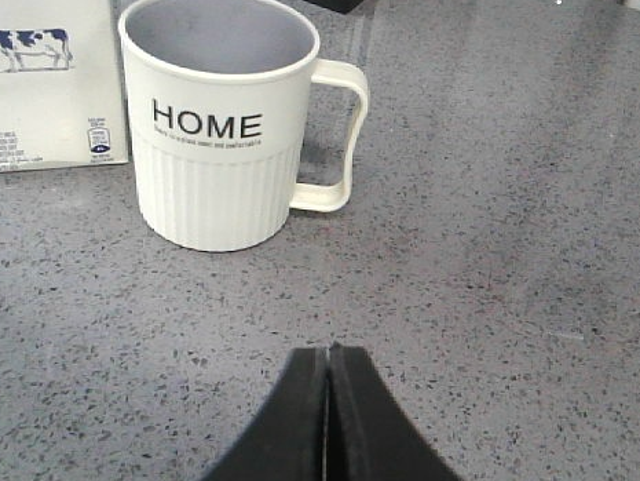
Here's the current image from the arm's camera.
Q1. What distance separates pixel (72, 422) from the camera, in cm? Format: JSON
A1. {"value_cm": 24.8}

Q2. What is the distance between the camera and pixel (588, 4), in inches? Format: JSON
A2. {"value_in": 24.1}

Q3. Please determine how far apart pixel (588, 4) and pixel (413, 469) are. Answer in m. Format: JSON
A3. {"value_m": 0.630}

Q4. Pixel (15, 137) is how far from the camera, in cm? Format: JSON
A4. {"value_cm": 33.0}

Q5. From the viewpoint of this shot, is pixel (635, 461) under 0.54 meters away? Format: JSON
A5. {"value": true}

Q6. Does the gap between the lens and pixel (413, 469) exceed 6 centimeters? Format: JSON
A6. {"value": true}

